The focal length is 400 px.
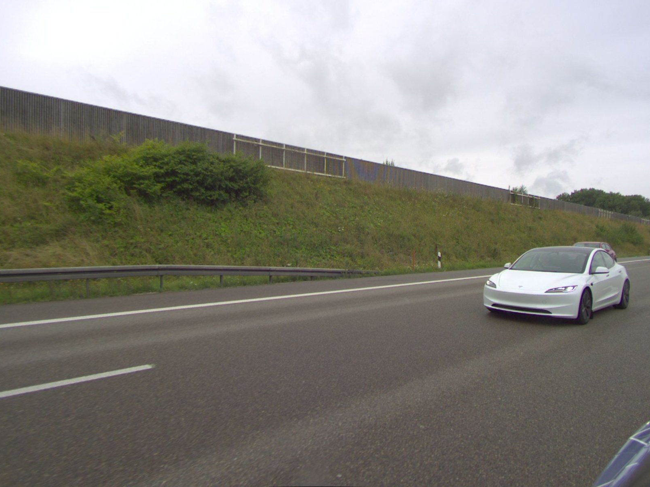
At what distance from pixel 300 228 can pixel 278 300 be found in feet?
40.1

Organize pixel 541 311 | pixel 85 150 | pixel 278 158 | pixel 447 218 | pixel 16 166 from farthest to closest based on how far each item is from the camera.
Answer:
pixel 447 218
pixel 278 158
pixel 85 150
pixel 16 166
pixel 541 311

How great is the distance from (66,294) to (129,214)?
6.74 meters

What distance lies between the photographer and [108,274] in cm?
1114

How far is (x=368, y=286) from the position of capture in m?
13.2

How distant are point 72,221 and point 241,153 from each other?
1039cm

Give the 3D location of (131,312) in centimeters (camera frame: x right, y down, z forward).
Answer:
(-395, 135, 819)

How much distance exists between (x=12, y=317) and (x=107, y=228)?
349 inches

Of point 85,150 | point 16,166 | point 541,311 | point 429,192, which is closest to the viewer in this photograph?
point 541,311

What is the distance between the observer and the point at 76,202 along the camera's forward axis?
52.6ft

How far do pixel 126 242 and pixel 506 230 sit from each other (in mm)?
36841

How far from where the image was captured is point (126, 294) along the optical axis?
37.2ft

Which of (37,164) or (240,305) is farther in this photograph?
(37,164)

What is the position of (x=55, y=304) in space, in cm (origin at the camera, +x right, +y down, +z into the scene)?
(-623, 135, 924)

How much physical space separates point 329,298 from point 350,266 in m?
6.94

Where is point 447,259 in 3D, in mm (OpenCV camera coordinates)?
(7973, 994, 26289)

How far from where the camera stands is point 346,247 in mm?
23102

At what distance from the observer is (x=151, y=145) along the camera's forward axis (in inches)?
782

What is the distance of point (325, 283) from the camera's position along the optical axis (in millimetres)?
13899

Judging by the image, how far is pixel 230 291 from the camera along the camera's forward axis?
1163 cm

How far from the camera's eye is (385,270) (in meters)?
18.8

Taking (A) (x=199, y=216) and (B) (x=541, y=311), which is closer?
(B) (x=541, y=311)
